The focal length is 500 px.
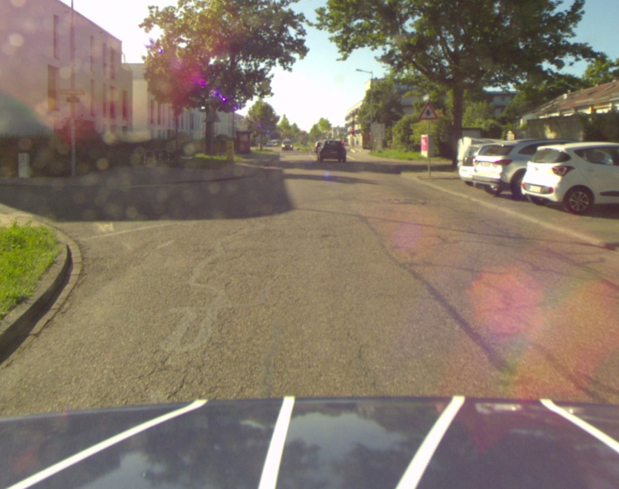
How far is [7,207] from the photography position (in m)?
11.9

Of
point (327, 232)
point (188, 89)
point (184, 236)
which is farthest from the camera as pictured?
point (188, 89)

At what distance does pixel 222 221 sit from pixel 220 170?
14286 mm

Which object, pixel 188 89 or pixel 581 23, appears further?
pixel 188 89

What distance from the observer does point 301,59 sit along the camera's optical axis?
132ft

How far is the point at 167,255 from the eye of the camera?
7229mm

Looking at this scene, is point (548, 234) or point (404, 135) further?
point (404, 135)

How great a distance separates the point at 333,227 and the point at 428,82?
15.2 metres

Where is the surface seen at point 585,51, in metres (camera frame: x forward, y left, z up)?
(18.15, -10.29, 7.18)

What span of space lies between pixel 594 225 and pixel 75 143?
1716cm

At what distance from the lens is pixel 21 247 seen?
23.6ft

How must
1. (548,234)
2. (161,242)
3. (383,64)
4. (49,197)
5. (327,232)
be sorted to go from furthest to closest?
1. (383,64)
2. (49,197)
3. (548,234)
4. (327,232)
5. (161,242)

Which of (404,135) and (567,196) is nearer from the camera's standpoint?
(567,196)

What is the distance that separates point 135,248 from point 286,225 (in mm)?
3377

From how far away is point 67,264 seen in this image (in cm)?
701

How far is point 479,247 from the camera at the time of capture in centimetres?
889

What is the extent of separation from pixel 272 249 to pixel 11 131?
19765mm

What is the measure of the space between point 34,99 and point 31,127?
1.43 metres

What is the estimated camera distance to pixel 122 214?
1104 cm

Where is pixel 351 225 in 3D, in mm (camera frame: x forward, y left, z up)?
(10596, -838, 433)

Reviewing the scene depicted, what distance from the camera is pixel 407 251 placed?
839 centimetres

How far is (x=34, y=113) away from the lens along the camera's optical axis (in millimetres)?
23267

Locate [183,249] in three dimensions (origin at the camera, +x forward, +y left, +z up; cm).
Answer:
(765, 192, -5)
